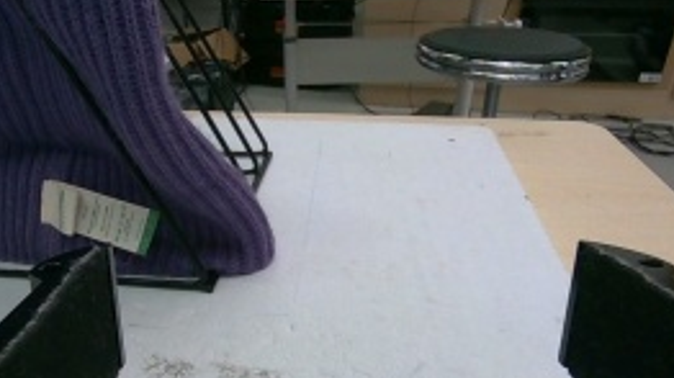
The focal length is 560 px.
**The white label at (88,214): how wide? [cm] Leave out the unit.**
1.8

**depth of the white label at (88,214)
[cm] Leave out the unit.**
25.2

